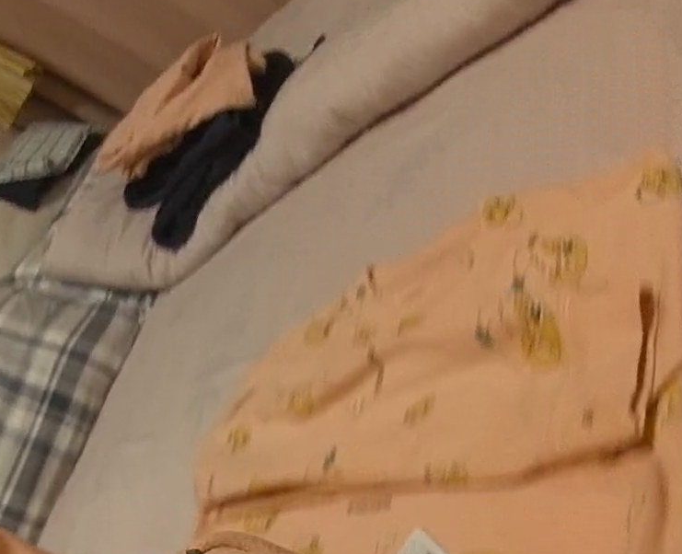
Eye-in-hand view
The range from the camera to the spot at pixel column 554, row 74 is 0.381 meters.
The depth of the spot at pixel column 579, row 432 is 0.184 meters.
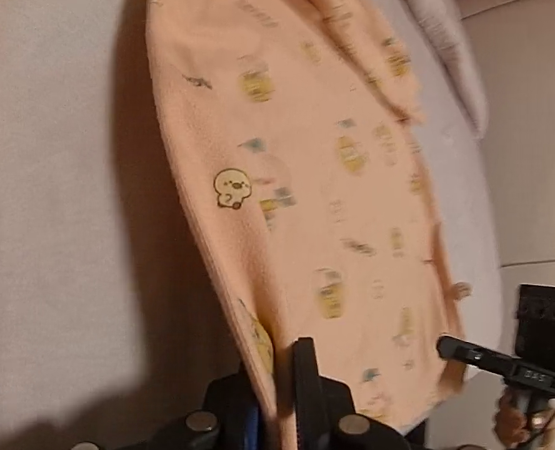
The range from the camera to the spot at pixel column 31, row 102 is 0.109 meters.
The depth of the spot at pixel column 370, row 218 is 0.274 meters.
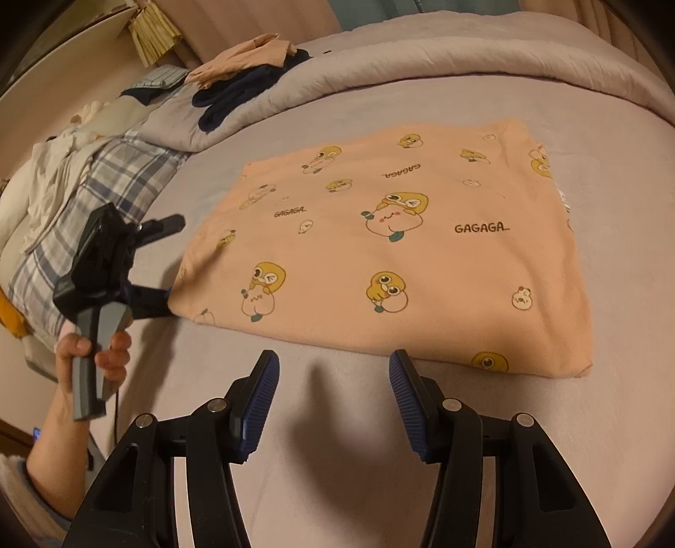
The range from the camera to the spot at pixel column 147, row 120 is 0.544 meters.
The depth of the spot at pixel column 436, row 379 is 0.115 meters.
